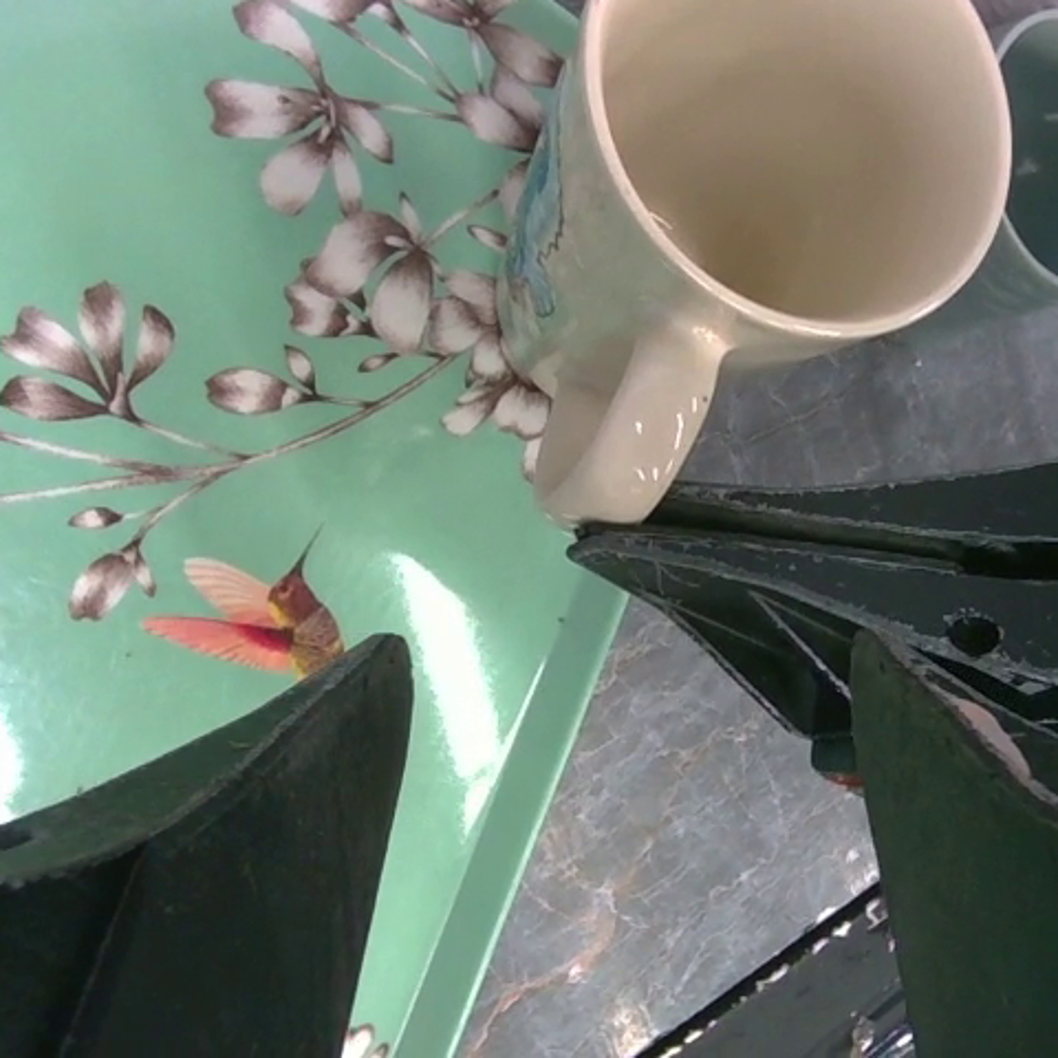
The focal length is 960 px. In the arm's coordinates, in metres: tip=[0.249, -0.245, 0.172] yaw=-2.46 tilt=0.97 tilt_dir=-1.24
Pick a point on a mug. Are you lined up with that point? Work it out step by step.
Mug: at (763, 197)
Spot straight below the gripper: (391, 596)
Gap right in the picture ≈ 0.064 m
Gap up in the picture ≈ 0.100 m
Picture right, in the arm's axes = (cos(yaw), sin(yaw)) = (cos(-2.46), sin(-2.46)) = (-0.777, -0.630)
Picture up, in the arm's axes = (-sin(yaw), cos(yaw)) = (0.630, -0.777)
Move = gap right × picture right + gap up × picture up = 0.064 × (-0.777, -0.630) + 0.100 × (0.630, -0.777) = (0.013, -0.118) m
Goal = tip + move = (0.249, -0.245) + (0.013, -0.118) = (0.262, -0.363) m
Length of the move = √(0.013² + (-0.118)²) = 0.119 m
Lined up (within 0.02 m)? 0.119 ≥ 0.02, so no
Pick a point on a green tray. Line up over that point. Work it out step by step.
Green tray: at (100, 375)
Spot straight below the gripper: (391, 596)
Gap right in the picture ≈ -0.078 m
Gap up in the picture ≈ 0.061 m
Picture right, in the arm's axes = (cos(yaw), sin(yaw)) = (cos(-2.46), sin(-2.46)) = (-0.777, -0.630)
Picture up, in the arm's axes = (-sin(yaw), cos(yaw)) = (0.630, -0.777)
Move = gap right × picture right + gap up × picture up = -0.078 × (-0.777, -0.630) + 0.061 × (0.630, -0.777) = (0.099, 0.002) m
Goal = tip + move = (0.249, -0.245) + (0.099, 0.002) = (0.348, -0.243) m
Length of the move = √(0.099² + 0.002²) = 0.099 m
Lined up before moving (within 0.02 m)? 0.099 ≥ 0.02, so no
